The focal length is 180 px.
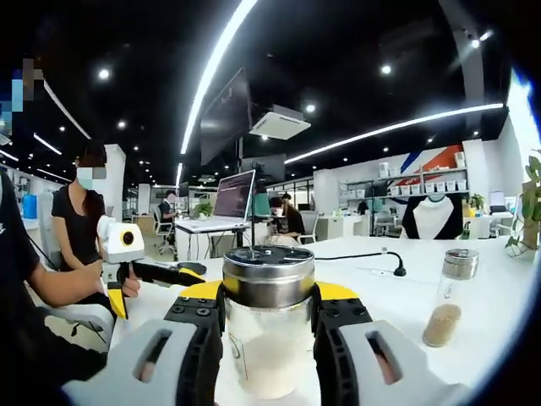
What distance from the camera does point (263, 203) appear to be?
1.921m

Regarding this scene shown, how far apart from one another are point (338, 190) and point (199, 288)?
591.0 centimetres

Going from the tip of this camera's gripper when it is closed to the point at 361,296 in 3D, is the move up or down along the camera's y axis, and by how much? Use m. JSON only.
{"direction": "down", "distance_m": 0.133}

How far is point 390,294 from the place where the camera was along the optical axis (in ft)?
0.868

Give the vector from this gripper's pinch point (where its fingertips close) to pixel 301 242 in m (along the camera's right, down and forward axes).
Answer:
(0.413, 0.462, 2.145)

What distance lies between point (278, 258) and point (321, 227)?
3628 millimetres

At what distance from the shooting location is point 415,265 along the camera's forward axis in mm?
378

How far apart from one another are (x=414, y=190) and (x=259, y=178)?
13.556ft

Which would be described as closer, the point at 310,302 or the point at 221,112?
the point at 310,302

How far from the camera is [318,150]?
4.445 metres

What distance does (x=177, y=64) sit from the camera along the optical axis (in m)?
1.765

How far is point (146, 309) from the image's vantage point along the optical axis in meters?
0.221

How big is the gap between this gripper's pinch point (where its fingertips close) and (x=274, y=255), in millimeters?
38

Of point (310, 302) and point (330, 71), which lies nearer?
point (310, 302)

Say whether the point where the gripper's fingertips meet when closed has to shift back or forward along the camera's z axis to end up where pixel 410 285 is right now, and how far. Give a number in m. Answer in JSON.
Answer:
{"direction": "forward", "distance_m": 0.146}

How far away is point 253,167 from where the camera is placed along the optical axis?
1962 millimetres

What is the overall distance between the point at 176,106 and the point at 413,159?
5.985 m

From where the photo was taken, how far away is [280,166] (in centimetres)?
203.4

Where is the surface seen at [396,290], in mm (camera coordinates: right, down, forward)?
(269, 186, 273)

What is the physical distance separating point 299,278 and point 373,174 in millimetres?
5646

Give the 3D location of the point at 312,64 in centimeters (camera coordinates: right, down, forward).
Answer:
(63.9, -203.4, 199.2)

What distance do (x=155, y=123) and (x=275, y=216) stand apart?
11.632 feet

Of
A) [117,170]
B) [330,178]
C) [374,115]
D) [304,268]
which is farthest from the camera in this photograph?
[330,178]

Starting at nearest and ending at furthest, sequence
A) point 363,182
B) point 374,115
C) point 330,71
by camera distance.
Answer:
1. point 330,71
2. point 374,115
3. point 363,182

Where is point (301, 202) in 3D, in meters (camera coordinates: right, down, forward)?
(1.086, -0.008, 5.922)

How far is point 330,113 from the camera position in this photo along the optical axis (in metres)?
3.273

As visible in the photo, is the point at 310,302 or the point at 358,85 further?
the point at 358,85
